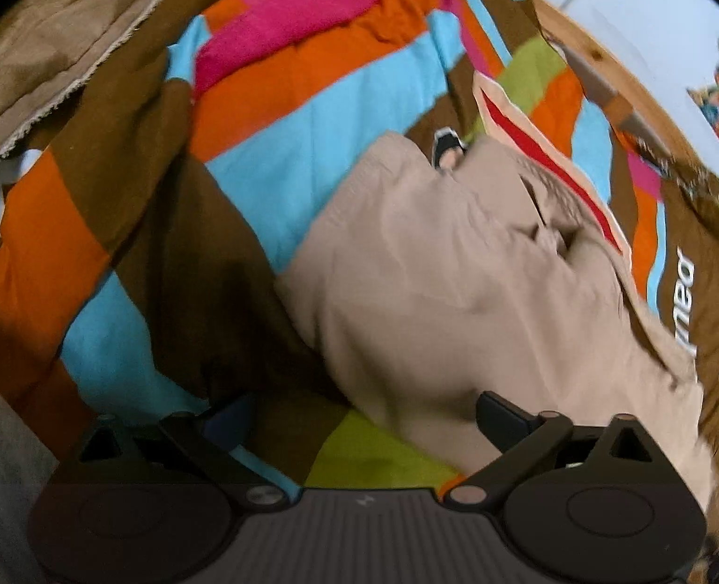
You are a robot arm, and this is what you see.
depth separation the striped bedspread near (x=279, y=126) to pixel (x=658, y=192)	0.303 m
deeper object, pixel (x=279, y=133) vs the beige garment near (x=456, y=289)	the beige garment near (x=456, y=289)
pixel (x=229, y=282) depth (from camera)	0.128 m
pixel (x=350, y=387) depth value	0.143 m
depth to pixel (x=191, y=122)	0.126 m
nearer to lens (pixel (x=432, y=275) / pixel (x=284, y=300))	pixel (x=284, y=300)
